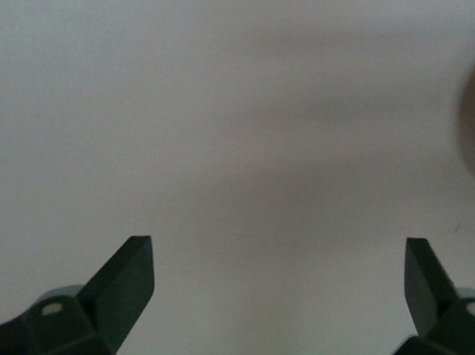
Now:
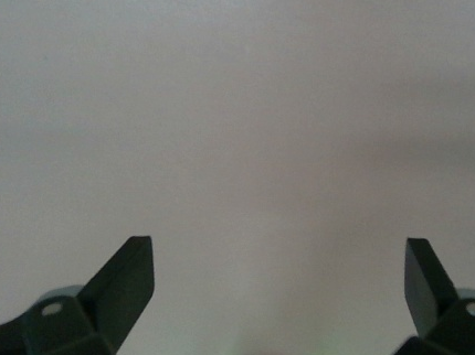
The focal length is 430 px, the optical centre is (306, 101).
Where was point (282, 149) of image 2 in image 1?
[233, 184]
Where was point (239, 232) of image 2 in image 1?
[197, 271]
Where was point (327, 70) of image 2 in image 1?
[269, 103]
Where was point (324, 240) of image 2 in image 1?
[282, 262]
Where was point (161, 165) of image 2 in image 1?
[107, 221]
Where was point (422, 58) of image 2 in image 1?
[355, 82]
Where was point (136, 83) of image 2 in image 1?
[67, 140]
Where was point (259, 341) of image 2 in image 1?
out of view
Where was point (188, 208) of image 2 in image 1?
hidden
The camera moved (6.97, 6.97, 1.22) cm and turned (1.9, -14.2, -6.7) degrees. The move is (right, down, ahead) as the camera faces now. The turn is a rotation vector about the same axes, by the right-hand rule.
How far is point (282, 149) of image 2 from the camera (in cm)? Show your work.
In image 1: (233, 184)
Lens distortion: small
Corrected for the turn = (233, 184) rotated by (-1.9, 14.2, 6.7) degrees = (330, 195)
Parallax in x = 330 - 282 = 48 px
Pixels from centre = 330 - 306 = 24 px
Depth = (focal length * move right - pixels from centre * move ahead) / parallax = (430 * 6.97 - 24 * 1.22) / 48 = (2997.1 - 29.28) / 48 = 2967.82 / 48 = 61.8 cm
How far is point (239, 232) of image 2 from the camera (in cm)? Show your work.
In image 1: (197, 271)
Lens distortion: small
Corrected for the turn = (197, 271) rotated by (-1.9, 14.2, 6.7) degrees = (286, 274)
Parallax in x = 286 - 239 = 47 px
Pixels from centre = 286 - 306 = -20 px
Depth = (focal length * move right - pixels from centre * move ahead) / parallax = (430 * 6.97 - (-20) * 1.22) / 47 = (2997.1 - (-24.4)) / 47 = 3021.5 / 47 = 64.3 cm
